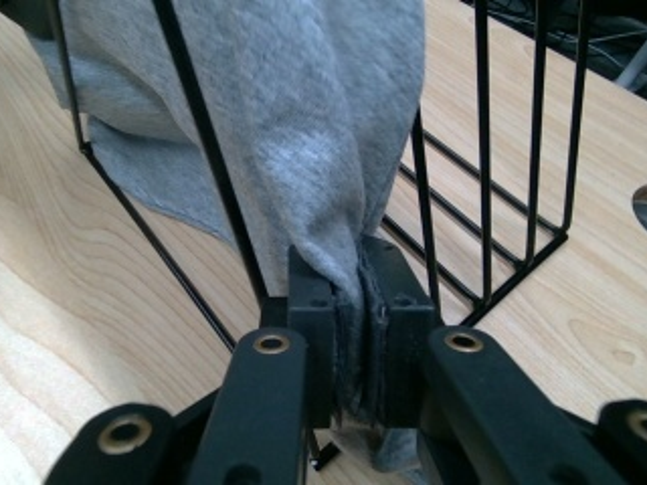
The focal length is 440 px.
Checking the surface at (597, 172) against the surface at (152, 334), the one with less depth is the surface at (152, 334).
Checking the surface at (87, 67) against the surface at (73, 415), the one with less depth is the surface at (73, 415).
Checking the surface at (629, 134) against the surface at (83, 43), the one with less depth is the surface at (83, 43).
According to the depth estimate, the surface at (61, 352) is 16.4 cm from the camera.
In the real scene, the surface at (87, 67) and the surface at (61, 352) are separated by 11.7 cm, point to point.
